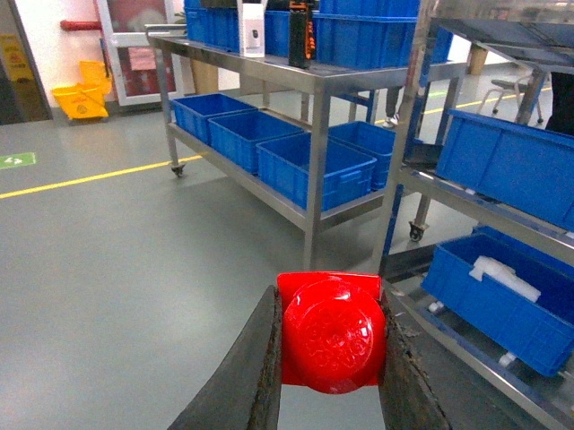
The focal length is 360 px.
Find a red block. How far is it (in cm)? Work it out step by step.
Pixel: (331, 334)
Edges: (334, 279), (334, 393)
Size in the image = 393 - 279 = 114 px
True size ~ 2.7 cm
Depth = focal length * true size / size in the image = 360 * 2.7 / 114 = 8.5 cm
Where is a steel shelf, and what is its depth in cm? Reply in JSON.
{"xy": [430, 188], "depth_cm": 96.4}
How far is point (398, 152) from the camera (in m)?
1.01
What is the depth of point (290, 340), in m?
0.09
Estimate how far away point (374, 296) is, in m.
0.10
